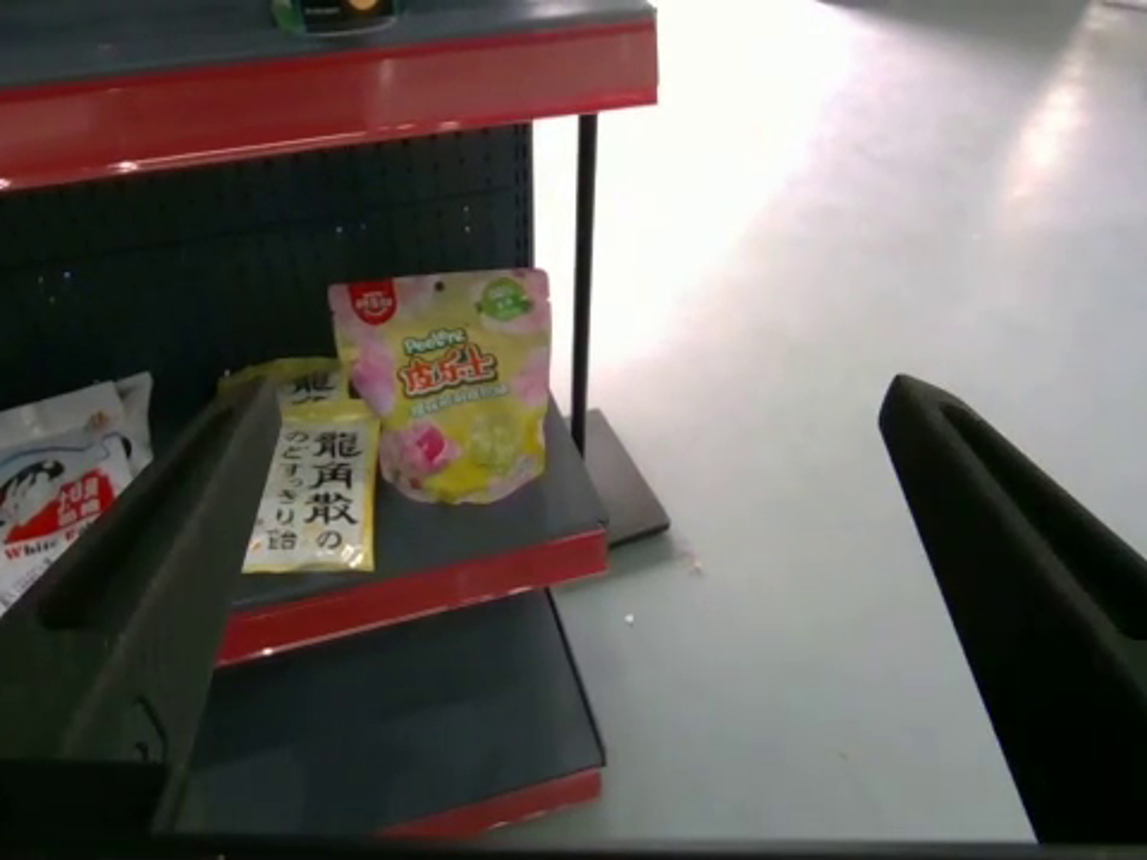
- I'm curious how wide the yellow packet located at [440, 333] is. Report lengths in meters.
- About 0.156 meters
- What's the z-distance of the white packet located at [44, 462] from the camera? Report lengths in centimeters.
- About 68.1 centimeters
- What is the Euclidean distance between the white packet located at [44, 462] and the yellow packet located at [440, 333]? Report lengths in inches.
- About 14.7 inches
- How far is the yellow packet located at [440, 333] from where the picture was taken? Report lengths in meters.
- About 0.621 meters
